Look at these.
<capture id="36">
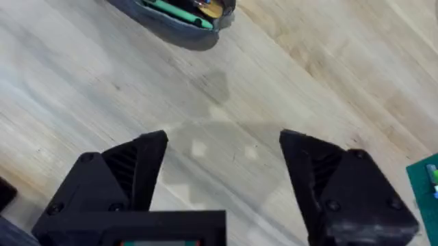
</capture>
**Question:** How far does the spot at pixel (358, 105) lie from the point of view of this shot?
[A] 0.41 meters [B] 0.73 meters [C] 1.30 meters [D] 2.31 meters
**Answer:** [A]

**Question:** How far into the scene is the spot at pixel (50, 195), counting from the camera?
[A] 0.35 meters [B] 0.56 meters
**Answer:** [A]

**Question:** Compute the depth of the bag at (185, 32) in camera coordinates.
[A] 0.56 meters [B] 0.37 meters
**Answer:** [B]

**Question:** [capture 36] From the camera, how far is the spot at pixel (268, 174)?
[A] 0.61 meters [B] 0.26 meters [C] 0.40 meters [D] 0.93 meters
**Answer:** [C]

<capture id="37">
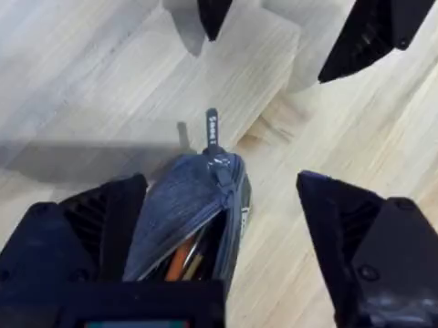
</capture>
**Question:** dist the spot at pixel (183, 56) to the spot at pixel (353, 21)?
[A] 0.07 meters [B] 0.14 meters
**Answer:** [B]

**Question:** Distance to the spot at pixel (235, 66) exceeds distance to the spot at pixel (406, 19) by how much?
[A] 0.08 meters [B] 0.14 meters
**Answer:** [A]

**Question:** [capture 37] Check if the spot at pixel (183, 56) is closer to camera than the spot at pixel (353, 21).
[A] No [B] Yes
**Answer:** [A]

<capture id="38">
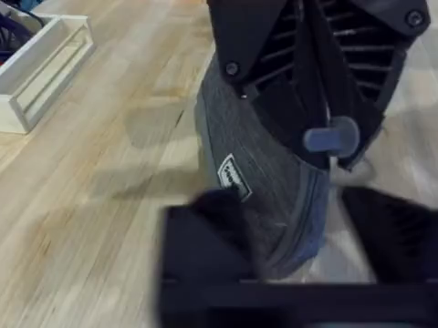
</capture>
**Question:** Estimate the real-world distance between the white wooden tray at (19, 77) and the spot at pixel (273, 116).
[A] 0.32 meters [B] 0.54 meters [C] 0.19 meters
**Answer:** [A]

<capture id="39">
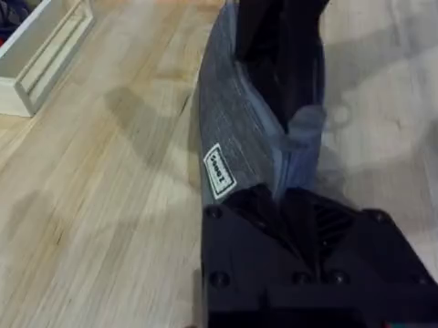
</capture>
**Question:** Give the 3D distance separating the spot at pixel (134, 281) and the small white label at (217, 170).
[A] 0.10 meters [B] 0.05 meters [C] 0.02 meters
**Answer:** [A]

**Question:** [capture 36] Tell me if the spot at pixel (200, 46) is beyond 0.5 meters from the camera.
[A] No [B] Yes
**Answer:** [A]

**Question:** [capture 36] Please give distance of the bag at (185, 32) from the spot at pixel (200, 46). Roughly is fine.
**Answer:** 0.03 meters.

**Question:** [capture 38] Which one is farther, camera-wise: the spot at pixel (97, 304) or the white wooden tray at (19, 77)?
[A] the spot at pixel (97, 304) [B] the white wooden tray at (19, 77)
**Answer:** [B]

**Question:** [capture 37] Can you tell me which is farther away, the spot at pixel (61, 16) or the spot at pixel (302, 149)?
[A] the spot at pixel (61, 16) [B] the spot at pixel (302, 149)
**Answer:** [B]

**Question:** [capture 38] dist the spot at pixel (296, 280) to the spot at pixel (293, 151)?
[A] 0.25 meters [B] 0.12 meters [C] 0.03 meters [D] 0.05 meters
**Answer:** [B]

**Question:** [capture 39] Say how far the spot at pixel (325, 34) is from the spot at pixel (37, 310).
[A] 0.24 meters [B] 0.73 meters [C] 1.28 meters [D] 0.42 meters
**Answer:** [D]

